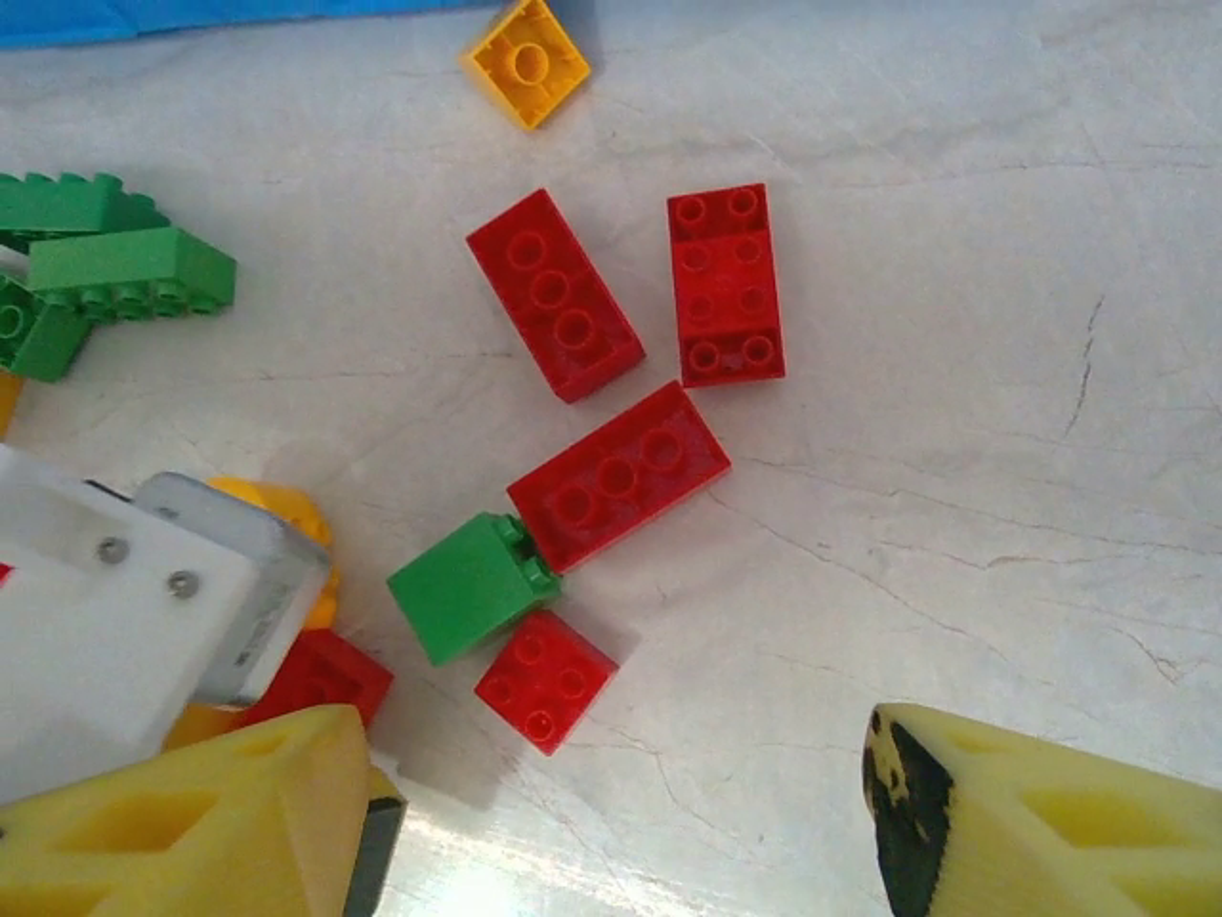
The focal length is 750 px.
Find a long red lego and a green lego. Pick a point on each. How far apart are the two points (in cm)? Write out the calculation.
Long red lego: at (655, 453), depth ~ 23.2 cm
Green lego: at (482, 577), depth ~ 22.6 cm
Offset across the image ~ 6.5 cm
Depth offset = 23.2 - 22.6 = 0.6 cm
Straight-line distance = sqrt(offset across the image**2 + depth offset**2) = sqrt(6.5**2 + 0.6**2) = 6.5 cm
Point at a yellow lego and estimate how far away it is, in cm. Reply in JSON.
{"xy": [527, 65], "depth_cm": 26.3}
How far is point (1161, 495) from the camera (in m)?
0.221
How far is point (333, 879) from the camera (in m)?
0.083
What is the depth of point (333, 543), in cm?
27.1
